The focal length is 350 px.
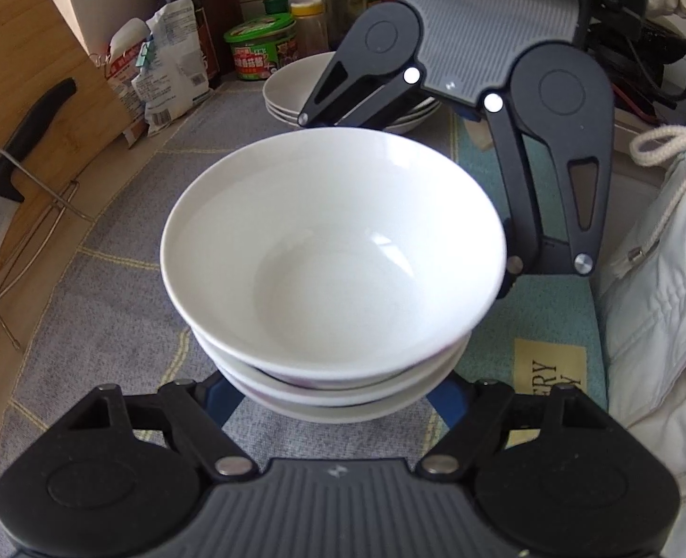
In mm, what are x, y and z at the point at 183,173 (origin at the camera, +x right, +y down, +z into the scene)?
(-156, -103, 308)

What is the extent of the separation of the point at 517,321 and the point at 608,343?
2.82 inches

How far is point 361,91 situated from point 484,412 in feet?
0.49

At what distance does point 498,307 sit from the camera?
0.675ft

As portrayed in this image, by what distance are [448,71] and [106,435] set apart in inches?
6.47

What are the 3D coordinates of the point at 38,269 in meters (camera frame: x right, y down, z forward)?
(-0.302, -0.009, 0.250)

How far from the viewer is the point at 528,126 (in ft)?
0.35

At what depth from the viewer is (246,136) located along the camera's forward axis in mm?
336

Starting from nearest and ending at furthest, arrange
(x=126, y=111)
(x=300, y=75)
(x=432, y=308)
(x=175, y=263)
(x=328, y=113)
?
(x=175, y=263), (x=432, y=308), (x=328, y=113), (x=126, y=111), (x=300, y=75)

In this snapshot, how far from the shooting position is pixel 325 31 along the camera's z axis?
44.1cm

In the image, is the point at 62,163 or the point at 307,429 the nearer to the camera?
the point at 307,429

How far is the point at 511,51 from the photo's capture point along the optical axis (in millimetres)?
101

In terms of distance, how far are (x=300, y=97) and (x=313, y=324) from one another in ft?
0.99

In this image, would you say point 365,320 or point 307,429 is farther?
point 307,429

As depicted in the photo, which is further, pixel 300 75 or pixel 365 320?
pixel 300 75

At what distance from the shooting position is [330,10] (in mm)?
424

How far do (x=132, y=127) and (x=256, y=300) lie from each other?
1.240ft

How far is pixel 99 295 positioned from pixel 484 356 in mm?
278

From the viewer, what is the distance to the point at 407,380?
0.283 feet

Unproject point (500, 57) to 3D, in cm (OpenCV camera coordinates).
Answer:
(6.1, -8.5, 10.5)

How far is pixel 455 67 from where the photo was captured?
0.12 m

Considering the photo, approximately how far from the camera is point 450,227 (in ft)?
0.41

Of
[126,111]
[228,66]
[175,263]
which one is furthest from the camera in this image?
[228,66]
